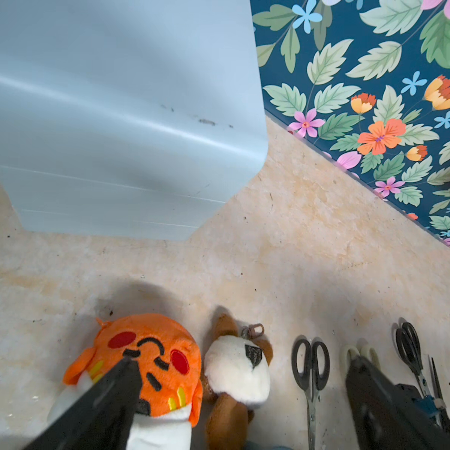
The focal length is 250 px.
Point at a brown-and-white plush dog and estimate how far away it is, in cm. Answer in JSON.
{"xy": [236, 374], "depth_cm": 22.5}
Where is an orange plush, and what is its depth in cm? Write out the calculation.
Location: (148, 338)
Opposite edges: (94, 341), (201, 385)
Apparent span = √((201 - 94)² + (385 - 341)²) = 116 px
Actual span ≈ 8.8 cm
Depth = focal length × actual span / apparent span = 250 × 8.8 / 116 = 19.0 cm
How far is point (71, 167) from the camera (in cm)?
13.2
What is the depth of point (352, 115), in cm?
44.3
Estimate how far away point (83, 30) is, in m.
0.107
